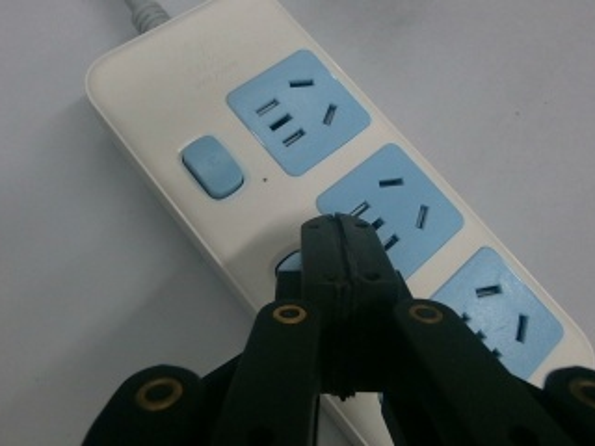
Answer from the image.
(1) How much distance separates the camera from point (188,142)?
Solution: 118 mm
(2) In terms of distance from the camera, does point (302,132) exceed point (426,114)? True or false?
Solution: False
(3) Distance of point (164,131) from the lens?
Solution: 118 mm
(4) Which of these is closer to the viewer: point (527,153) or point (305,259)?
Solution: Point (305,259)
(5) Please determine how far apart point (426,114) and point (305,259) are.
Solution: 113 mm
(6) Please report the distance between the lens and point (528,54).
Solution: 185 mm
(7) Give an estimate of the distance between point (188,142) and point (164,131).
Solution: 8 mm
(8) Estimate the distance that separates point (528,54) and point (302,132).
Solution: 131 mm
